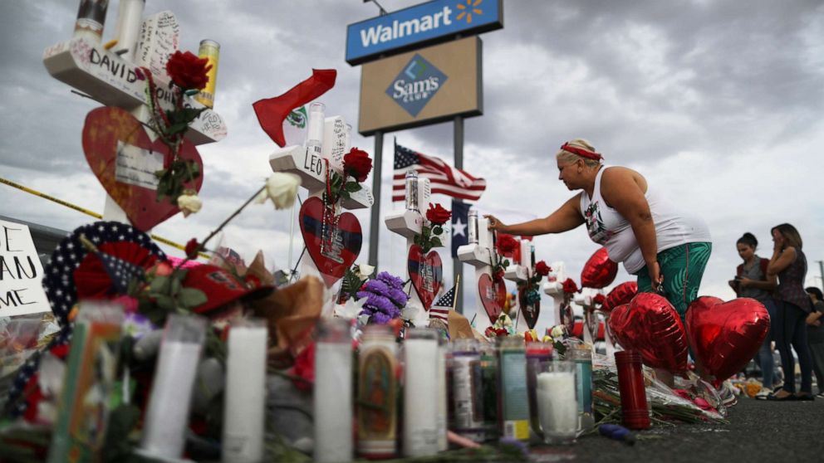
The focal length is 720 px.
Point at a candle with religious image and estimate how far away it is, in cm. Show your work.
Pixel: (377, 392)
Opposite edges: (377, 457), (379, 324)
Size in pixels = sqrt((379 - 377)**2 + (457 - 324)**2) = 133 px
Physical size ~ 20.8 cm
Depth = focal length * physical size / size in pixels = 720 * 20.8 / 133 = 112.6 cm
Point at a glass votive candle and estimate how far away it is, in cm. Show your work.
Pixel: (557, 402)
Opposite edges: (556, 361), (559, 443)
Size in pixels = sqrt((559 - 556)**2 + (443 - 361)**2) = 82 px
Physical size ~ 16.0 cm
Depth = focal length * physical size / size in pixels = 720 * 16.0 / 82 = 140.5 cm
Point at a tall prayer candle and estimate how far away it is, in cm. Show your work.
Pixel: (421, 391)
Opposite edges: (419, 455), (421, 328)
Size in pixels = sqrt((421 - 419)**2 + (455 - 328)**2) = 127 px
Physical size ~ 20.7 cm
Depth = focal length * physical size / size in pixels = 720 * 20.7 / 127 = 117.4 cm
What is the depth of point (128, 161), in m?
1.42
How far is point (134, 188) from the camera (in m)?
1.42
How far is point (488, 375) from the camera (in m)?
1.38
